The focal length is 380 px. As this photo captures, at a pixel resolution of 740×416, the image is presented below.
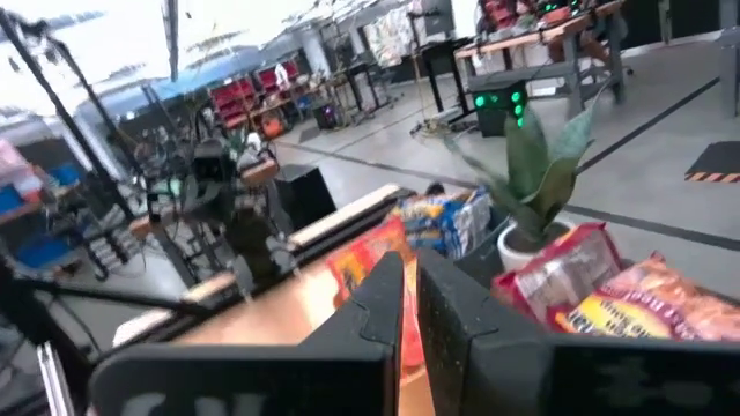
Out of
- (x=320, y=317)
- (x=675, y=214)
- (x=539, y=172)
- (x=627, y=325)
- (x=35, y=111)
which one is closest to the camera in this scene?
(x=627, y=325)

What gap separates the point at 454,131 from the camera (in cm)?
420.0

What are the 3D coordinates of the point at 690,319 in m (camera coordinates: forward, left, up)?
(0.263, -0.229, -0.080)

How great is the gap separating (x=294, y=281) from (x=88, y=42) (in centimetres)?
443.8

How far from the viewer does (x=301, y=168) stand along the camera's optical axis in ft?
9.440

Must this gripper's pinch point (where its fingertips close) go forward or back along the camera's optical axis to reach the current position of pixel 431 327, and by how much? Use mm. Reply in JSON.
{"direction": "back", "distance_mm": 25}

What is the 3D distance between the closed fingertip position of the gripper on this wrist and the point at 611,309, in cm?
27.3

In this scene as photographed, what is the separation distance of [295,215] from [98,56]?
117.35 inches

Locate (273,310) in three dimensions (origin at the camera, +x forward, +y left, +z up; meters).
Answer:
(0.681, 0.173, -0.187)

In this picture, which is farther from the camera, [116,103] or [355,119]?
[355,119]

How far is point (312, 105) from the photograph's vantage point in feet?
18.488

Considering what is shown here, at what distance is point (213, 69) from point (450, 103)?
125.33 inches

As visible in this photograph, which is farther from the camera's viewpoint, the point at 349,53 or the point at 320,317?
the point at 349,53

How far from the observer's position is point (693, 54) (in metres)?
3.599

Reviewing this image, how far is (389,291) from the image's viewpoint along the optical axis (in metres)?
0.077

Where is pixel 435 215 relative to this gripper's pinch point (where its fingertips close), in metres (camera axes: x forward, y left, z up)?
(0.430, -0.086, 0.007)

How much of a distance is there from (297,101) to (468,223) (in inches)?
213.05

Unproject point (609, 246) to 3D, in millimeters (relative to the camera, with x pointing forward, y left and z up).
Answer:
(341, -222, -36)

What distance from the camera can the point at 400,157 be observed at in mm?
4081

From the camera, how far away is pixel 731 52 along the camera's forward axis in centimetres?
229.0

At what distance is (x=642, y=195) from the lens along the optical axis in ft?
6.418

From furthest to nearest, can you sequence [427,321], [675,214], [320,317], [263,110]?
1. [263,110]
2. [675,214]
3. [320,317]
4. [427,321]

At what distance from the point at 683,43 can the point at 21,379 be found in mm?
5350

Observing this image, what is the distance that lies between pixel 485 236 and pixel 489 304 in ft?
1.599

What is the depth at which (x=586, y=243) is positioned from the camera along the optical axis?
338mm

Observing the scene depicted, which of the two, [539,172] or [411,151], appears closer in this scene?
[539,172]

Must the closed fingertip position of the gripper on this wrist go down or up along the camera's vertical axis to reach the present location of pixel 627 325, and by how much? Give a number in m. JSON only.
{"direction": "down", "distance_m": 0.072}
